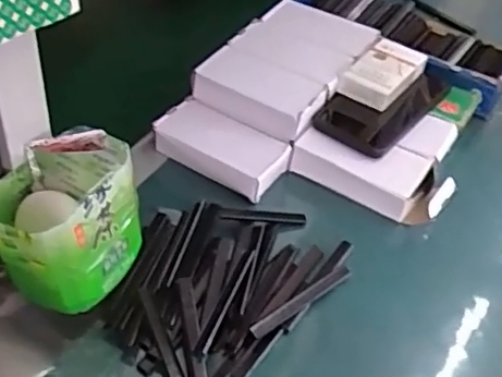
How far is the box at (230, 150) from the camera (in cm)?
64.1
